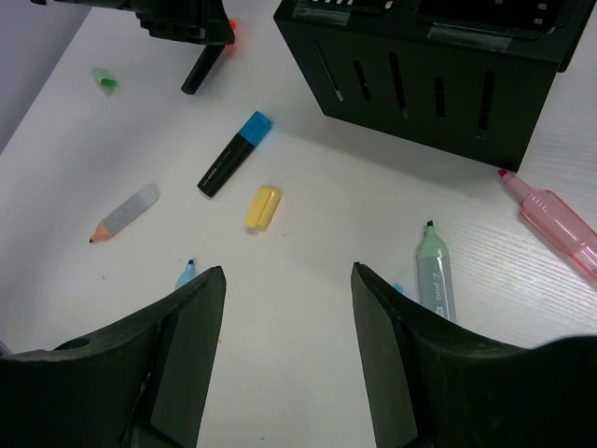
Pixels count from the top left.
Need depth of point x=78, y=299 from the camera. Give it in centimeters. 42.2 centimeters
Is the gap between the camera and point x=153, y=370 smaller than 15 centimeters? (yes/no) yes
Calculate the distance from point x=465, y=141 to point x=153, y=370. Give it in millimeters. 287 millimeters
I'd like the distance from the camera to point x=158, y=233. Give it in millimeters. 410 millimeters
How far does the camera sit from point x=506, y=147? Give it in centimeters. 27.2 centimeters
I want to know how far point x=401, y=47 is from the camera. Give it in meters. 0.231 meters
